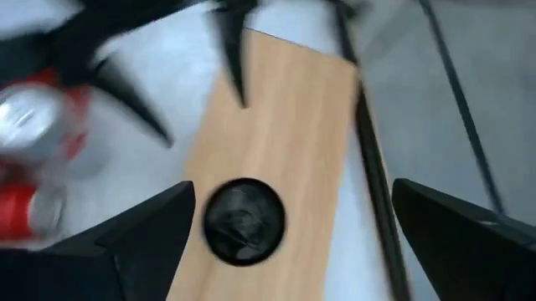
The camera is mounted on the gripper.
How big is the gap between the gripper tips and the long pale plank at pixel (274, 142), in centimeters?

around 25 cm

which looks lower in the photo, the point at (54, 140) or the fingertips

the fingertips

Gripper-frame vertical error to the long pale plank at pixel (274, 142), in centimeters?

6 cm down

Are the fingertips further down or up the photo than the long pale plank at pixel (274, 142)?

down

